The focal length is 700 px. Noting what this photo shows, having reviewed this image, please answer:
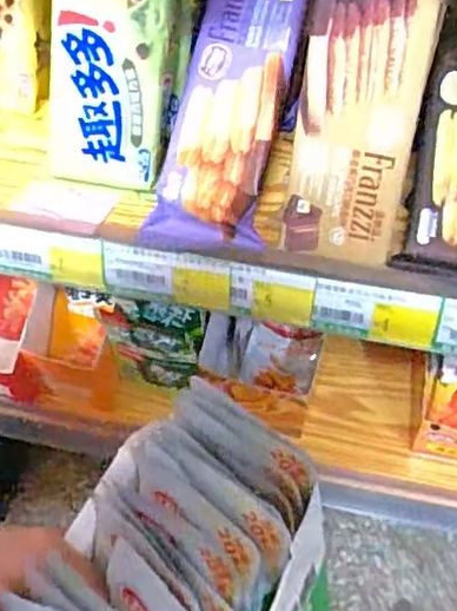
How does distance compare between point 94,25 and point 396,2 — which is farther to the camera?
point 94,25

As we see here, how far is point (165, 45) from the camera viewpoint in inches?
15.24

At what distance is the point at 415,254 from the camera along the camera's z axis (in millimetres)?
384

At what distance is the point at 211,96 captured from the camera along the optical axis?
0.409m

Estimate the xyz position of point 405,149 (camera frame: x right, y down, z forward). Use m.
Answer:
(0.092, -0.081, 0.359)

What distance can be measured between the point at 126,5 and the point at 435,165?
193 mm

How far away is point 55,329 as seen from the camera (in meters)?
0.649

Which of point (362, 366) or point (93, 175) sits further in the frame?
point (362, 366)

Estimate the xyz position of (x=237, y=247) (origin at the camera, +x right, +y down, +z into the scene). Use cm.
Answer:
(0.5, -3.4, 40.1)

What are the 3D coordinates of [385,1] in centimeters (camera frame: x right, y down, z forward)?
(7.8, -15.0, 33.5)

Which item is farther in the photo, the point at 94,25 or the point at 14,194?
the point at 14,194

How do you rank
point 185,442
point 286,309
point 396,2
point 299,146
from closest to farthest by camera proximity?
point 185,442 → point 396,2 → point 299,146 → point 286,309

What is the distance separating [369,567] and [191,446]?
47.4 cm

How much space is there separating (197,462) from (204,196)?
0.575ft

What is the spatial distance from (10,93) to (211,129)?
155 millimetres

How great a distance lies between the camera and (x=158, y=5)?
1.216 ft

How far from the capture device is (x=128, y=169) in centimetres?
41.9

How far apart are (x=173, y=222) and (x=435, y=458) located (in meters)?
0.350

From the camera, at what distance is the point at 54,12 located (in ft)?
1.264

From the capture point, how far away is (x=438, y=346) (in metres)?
0.406

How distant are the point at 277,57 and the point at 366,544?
0.494 metres

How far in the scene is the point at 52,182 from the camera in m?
0.435

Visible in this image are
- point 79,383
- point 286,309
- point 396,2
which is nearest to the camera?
point 396,2
